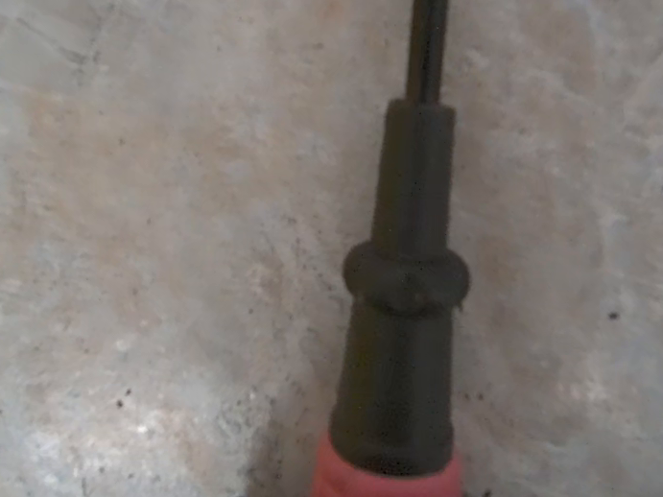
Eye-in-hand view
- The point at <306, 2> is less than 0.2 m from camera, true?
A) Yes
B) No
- A)
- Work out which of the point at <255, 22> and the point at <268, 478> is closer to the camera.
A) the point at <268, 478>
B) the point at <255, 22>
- B)
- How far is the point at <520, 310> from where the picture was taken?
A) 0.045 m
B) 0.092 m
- B)
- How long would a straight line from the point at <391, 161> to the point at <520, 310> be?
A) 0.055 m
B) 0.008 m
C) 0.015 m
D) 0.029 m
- D)
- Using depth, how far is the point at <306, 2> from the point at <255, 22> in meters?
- 0.007 m.
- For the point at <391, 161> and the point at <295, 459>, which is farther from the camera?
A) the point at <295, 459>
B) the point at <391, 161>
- A)
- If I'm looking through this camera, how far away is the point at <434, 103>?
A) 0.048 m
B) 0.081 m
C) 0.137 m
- B)
